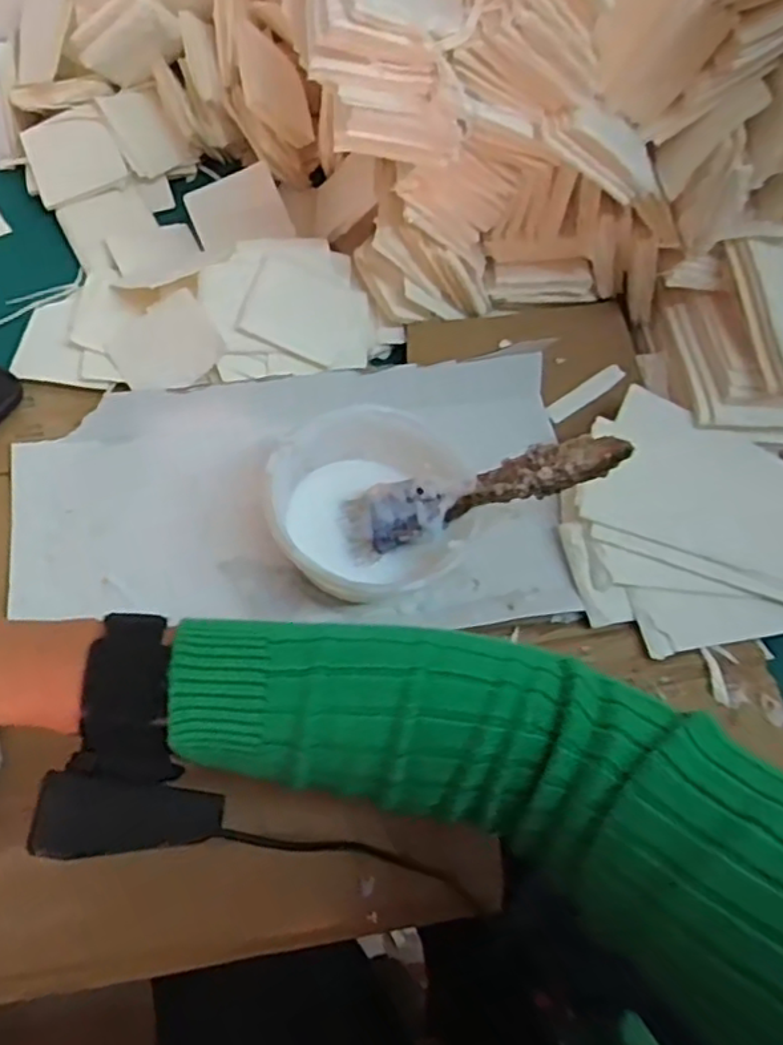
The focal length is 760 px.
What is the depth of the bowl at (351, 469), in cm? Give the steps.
Edges: (264, 479), (468, 479)
Physical size across the line of sight ≈ 11.4 cm
Size in pixels = 468 - 264 = 204 px
Depth = focal length · physical size / size in pixels = 760 · 11.4 / 204 = 42.5 cm
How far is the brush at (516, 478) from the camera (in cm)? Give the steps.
Edges: (344, 529), (633, 449)
Physical size across the line of sight ≈ 15.7 cm
Size in pixels = √((633 - 344)² + (529 - 449)²) = 300 px
Depth = focal length · physical size / size in pixels = 760 · 15.7 / 300 = 39.8 cm
